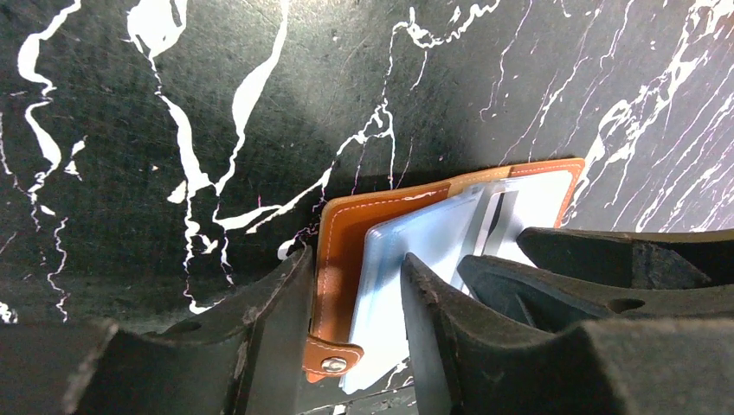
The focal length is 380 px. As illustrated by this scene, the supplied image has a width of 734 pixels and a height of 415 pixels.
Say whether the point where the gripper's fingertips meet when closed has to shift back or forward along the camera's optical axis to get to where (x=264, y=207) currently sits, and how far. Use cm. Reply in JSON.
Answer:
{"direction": "back", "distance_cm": 2.0}

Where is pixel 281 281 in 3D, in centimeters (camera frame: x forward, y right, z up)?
(10.5, -2.2, -2.0)

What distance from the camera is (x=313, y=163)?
12.9cm

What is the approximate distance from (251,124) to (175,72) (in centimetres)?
2.4

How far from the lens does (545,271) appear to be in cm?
14.4

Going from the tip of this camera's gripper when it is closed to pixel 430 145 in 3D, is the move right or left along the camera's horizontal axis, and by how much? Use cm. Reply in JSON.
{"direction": "right", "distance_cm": 3.0}

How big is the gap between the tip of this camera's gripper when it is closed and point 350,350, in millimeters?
44

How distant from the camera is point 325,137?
12.6 cm

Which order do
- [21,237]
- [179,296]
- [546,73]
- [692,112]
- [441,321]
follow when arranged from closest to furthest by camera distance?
[441,321]
[21,237]
[179,296]
[546,73]
[692,112]

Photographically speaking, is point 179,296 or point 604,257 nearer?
point 179,296

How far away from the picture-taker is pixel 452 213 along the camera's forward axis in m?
0.166

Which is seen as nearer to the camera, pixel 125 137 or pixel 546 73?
pixel 125 137

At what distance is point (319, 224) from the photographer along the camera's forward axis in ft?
0.463

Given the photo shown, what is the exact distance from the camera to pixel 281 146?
120mm

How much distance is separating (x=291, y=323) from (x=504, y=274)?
9.6 centimetres

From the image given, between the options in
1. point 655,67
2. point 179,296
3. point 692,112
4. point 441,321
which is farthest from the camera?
point 692,112

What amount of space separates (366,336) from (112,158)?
12.4 cm

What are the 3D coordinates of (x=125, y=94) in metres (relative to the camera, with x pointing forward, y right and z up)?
(0.093, -0.059, 0.029)

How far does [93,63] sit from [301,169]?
0.206 feet

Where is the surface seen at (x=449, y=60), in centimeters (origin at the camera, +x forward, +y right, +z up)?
(13.2, 3.2, 5.4)

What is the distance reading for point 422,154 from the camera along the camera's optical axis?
5.92 inches

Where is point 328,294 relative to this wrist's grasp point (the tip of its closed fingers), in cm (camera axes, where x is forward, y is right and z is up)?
(0.4, -1.1, -1.6)

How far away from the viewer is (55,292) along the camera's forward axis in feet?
0.364

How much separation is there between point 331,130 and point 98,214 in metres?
0.073

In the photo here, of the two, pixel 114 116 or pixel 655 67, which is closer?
pixel 114 116

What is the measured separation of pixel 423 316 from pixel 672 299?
7.1 centimetres

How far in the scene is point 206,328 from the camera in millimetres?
71
